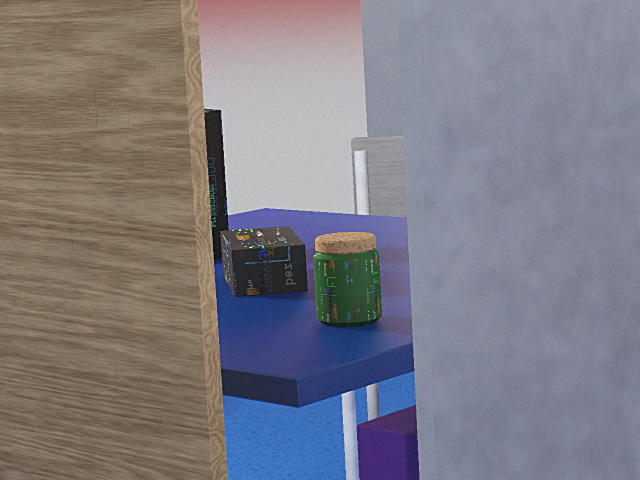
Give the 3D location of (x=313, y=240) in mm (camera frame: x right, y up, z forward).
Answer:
(-9, -1, 2561)

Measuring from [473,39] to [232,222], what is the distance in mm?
1238

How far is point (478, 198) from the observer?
1613 mm

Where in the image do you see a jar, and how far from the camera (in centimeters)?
(347,279), 191.9 centimeters

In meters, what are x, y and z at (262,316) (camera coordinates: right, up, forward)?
(-0.065, -0.086, 2.020)

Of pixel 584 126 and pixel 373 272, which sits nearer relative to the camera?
pixel 584 126

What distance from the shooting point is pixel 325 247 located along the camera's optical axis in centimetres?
192.5

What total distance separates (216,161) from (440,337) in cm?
90.1

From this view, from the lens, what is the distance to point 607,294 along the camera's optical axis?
1.779 metres

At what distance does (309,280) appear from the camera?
2235 millimetres

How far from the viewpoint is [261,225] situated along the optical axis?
8.993 ft

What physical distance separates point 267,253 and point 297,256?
37mm

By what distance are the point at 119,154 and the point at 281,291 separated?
557 mm

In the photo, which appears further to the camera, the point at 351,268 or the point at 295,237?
the point at 295,237

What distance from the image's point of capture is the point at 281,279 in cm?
215.5

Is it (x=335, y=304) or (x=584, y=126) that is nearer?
(x=584, y=126)

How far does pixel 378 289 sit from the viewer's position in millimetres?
1942

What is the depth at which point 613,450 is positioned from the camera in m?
1.805
